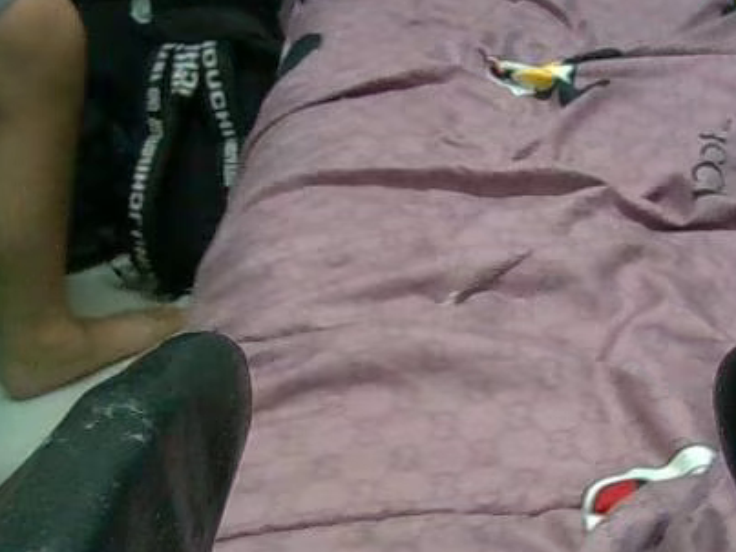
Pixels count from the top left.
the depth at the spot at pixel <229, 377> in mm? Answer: 96 mm
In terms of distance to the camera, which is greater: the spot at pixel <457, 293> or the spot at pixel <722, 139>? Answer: The spot at pixel <722, 139>
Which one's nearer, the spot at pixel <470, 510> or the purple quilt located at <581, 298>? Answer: The spot at pixel <470, 510>
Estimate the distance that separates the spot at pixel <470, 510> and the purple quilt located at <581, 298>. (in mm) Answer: 141 mm
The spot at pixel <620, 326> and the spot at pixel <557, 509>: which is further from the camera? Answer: The spot at pixel <620, 326>
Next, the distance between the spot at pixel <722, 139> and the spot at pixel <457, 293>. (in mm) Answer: 221 mm
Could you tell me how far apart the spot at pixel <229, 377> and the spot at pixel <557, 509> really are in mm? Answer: 205 mm
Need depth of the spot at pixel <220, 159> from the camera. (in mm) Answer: 1004 mm
